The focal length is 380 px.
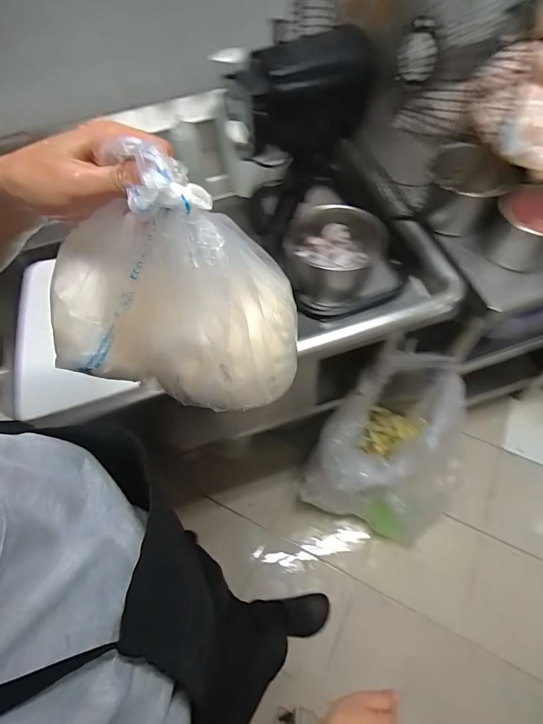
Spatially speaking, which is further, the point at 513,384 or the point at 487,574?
the point at 513,384

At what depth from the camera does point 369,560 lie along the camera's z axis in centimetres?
118.1

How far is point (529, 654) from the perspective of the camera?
101.1 centimetres

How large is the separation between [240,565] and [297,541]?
19.5cm

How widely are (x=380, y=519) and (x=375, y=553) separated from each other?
0.151 metres

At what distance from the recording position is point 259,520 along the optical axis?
1263 millimetres

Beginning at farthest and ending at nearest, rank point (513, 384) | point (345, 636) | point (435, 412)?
point (513, 384), point (345, 636), point (435, 412)

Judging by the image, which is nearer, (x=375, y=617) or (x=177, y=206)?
(x=177, y=206)

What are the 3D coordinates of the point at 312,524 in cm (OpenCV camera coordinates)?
(13.4, 53.2, 123.6)

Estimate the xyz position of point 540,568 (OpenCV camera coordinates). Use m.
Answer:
(0.799, 0.614, 1.119)

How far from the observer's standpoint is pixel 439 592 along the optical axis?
110.3 cm

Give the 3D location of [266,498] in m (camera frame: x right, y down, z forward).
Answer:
(-0.018, 0.467, 1.286)

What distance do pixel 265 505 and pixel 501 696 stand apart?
0.778 m

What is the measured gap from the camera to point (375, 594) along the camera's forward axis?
1.120 meters

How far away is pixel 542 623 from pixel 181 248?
4.549 feet

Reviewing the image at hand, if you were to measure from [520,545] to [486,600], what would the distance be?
0.674 ft

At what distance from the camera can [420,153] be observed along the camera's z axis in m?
0.977

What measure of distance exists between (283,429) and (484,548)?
0.710 meters

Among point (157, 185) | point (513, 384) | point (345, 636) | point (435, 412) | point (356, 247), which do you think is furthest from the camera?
point (513, 384)

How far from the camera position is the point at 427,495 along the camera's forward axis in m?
1.030

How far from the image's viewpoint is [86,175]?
0.744 feet

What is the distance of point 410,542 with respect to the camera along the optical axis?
1.114 meters
